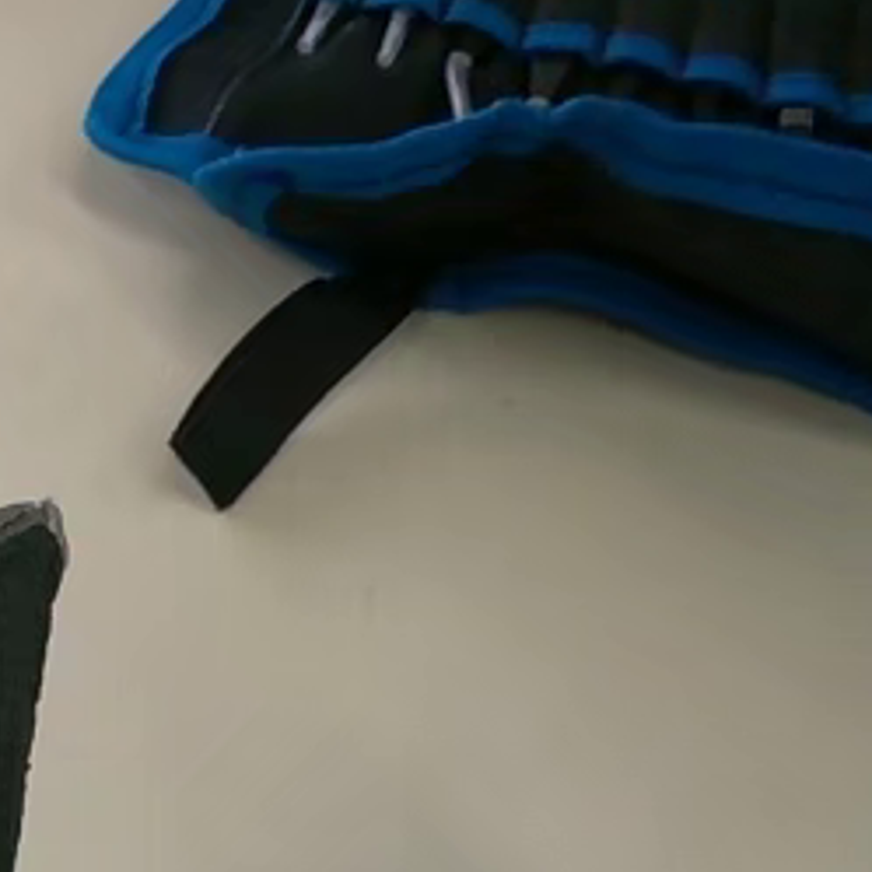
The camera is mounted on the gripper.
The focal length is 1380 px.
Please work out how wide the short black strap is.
About 0.015 m

